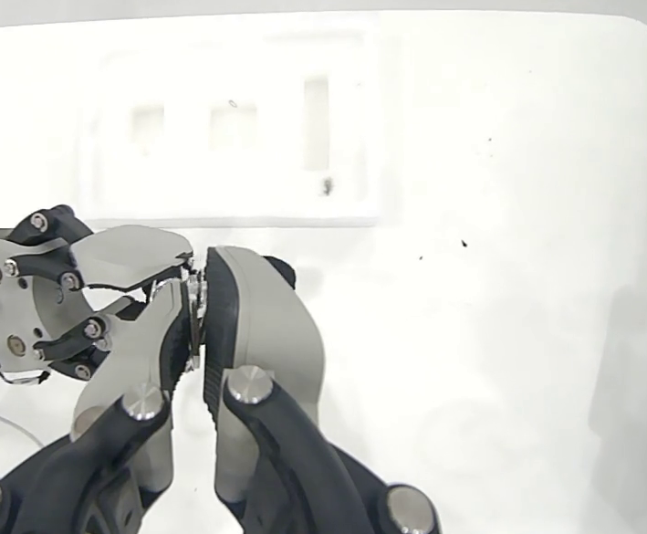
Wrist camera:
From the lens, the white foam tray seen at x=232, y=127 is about 17.4in away.
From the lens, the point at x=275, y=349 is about 3.8in away.
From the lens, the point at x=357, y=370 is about 17.8in away.
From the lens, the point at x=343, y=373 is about 17.8in away.
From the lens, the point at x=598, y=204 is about 19.1in away.
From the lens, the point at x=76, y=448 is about 2.6in away.
